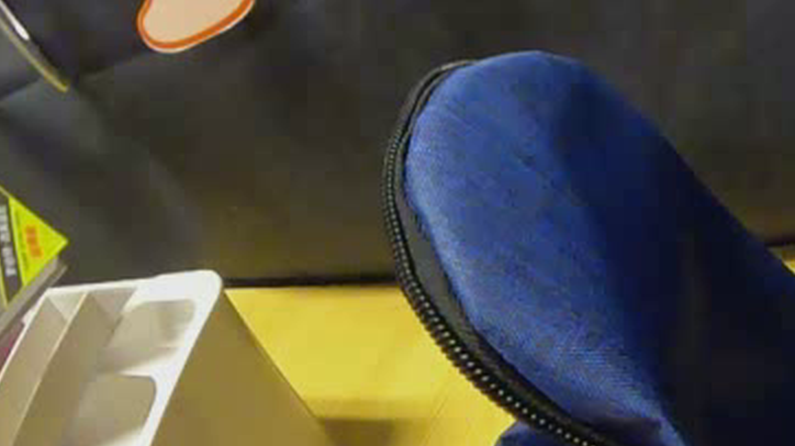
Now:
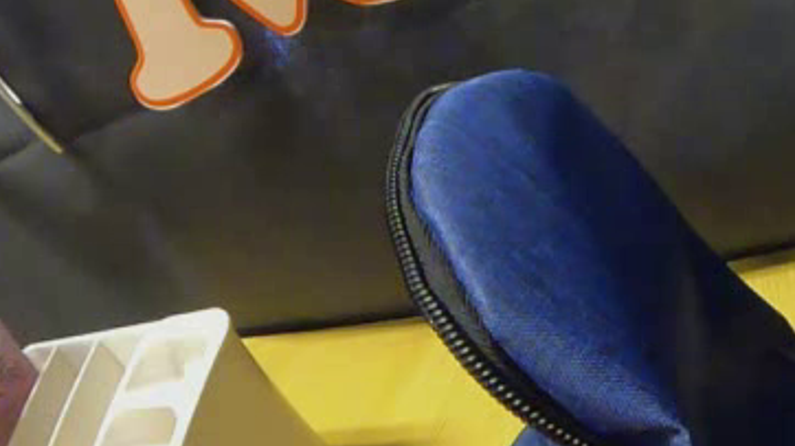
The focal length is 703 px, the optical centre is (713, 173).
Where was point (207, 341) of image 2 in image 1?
[197, 305]
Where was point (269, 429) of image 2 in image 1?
[255, 402]
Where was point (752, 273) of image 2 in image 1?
[790, 258]
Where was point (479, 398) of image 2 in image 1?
[468, 388]
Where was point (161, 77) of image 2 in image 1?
[169, 19]
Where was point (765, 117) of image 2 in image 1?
out of view
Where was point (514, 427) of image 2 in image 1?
[507, 418]
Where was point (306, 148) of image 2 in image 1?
[319, 102]
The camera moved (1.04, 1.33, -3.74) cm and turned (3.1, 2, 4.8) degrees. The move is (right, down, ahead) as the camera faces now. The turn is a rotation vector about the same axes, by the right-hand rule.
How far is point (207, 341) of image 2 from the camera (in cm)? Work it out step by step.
Match in image 1: (197, 305)
Lens distortion: too large to triangulate
Estimated depth ≈ 36.8 cm
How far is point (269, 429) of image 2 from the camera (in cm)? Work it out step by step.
Match in image 1: (255, 402)
Lens distortion: too large to triangulate
Estimated depth ≈ 37.5 cm
